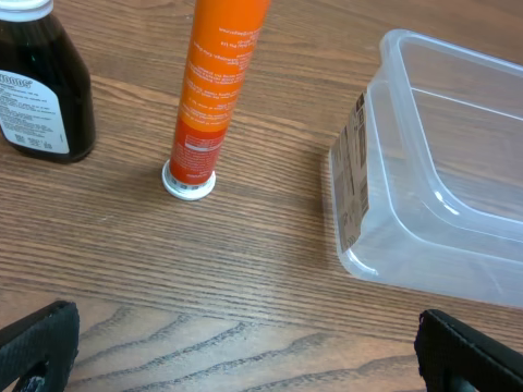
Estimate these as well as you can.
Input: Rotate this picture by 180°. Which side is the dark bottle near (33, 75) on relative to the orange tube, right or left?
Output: right
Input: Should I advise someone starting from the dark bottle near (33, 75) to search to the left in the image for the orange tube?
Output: no
